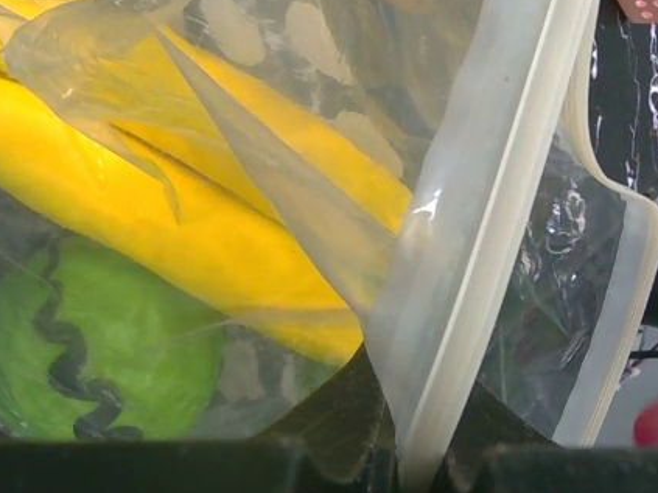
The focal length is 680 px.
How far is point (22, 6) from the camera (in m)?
0.192
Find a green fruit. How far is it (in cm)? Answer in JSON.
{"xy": [100, 342], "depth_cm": 21.8}
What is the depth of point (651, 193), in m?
0.652
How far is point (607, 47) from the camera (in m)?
0.546
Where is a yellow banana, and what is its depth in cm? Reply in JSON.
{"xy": [224, 254], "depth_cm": 19.9}
